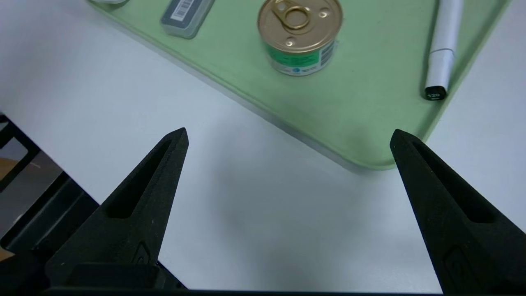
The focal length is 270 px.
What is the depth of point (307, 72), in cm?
22.5
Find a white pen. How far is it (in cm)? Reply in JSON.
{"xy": [444, 47], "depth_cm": 20.2}
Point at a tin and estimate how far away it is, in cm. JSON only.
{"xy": [298, 23], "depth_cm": 20.8}
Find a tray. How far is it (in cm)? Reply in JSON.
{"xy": [346, 104], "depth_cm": 21.7}
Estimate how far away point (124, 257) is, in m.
0.065
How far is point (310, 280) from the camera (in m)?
0.184
